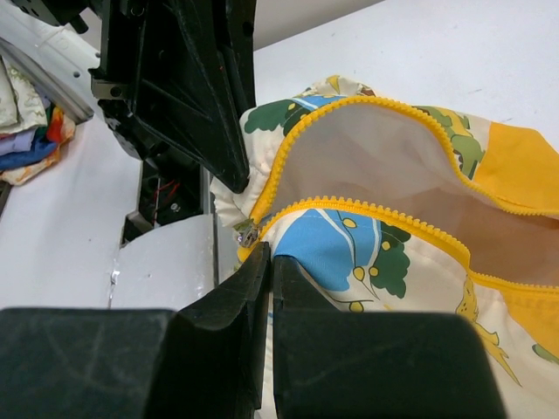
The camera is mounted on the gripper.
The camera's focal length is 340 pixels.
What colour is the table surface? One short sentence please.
The table surface is white.
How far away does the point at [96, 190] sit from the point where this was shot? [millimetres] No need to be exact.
Close to 577 millimetres.
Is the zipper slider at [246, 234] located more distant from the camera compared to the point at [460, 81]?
No.
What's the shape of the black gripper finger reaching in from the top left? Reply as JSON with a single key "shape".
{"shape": "long and tapered, narrowing toward the tip"}
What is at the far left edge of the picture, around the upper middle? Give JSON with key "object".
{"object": "pile of folded cloths"}
